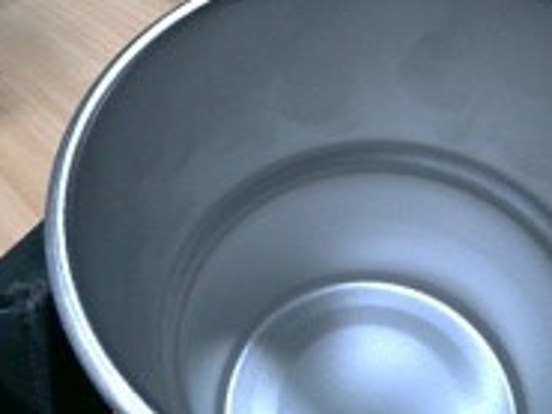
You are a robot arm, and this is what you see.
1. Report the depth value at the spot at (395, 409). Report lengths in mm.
About 114 mm.
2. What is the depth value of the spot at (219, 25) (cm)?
About 8.8 cm.
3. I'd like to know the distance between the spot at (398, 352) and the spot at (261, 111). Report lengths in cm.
About 5.5 cm.
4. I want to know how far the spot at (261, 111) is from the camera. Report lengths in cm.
About 9.8 cm.
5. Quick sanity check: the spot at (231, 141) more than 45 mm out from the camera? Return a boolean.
True
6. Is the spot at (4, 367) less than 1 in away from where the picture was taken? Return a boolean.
False
